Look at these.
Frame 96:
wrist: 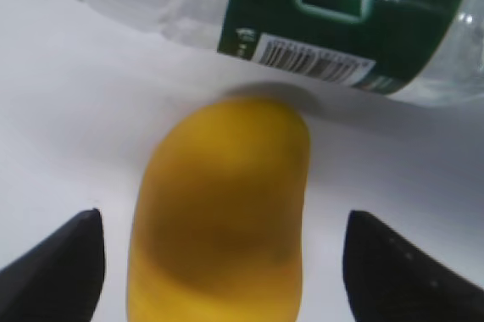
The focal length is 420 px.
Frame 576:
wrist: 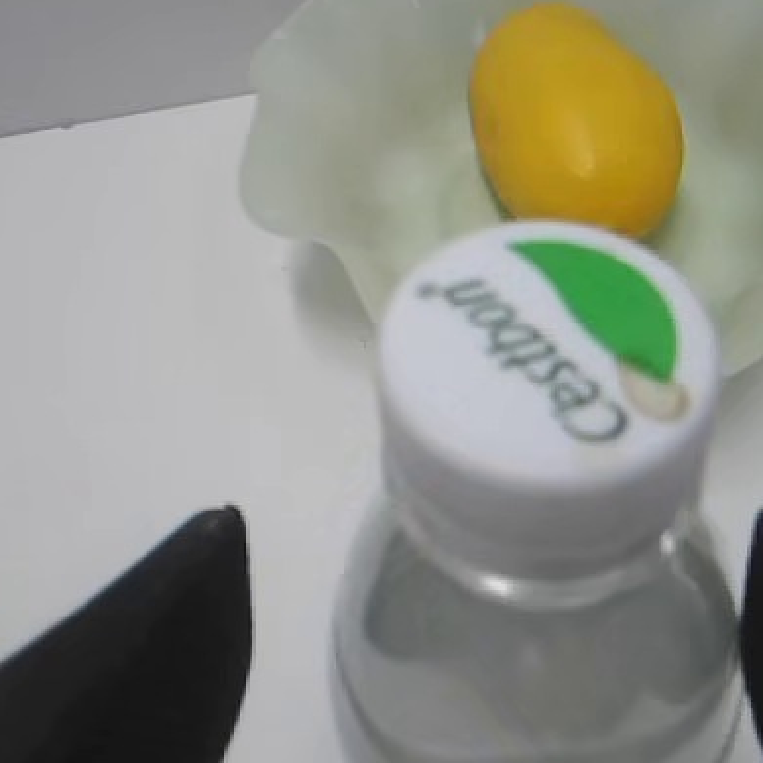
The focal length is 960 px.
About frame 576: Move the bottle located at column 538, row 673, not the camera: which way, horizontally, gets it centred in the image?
left

